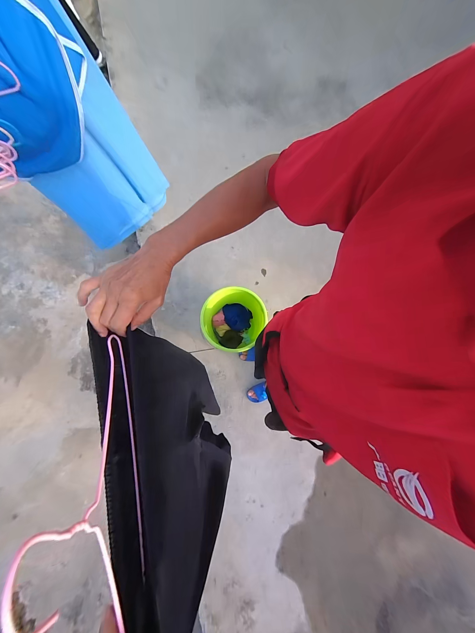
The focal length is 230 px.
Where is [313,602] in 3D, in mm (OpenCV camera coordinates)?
(403, 1519, 1207)

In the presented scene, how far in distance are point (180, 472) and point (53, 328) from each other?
1920 mm

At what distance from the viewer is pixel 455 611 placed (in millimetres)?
1128

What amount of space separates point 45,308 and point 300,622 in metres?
2.49

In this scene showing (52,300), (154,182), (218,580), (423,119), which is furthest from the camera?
(52,300)

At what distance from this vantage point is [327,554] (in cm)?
125.6

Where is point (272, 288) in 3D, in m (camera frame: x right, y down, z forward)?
(0.247, -0.196, 1.609)

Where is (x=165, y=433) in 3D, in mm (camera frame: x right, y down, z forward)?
(-128, 208, 403)

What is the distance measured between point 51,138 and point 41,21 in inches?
7.81

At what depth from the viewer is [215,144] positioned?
1718mm

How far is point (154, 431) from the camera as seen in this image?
0.37 m

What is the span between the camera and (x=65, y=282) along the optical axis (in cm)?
177.8

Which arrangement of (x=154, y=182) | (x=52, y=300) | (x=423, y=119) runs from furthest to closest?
(x=52, y=300)
(x=154, y=182)
(x=423, y=119)

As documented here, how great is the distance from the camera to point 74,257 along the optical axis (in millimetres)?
1907

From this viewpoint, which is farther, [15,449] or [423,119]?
[15,449]

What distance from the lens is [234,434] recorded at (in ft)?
4.55

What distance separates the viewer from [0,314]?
1693mm

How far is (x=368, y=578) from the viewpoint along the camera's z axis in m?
1.21

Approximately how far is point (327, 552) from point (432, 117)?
1.85 metres

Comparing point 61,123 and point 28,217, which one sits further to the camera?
point 28,217

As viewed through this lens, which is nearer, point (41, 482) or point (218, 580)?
point (218, 580)

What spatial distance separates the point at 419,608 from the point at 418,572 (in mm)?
152

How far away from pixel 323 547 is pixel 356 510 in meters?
0.28
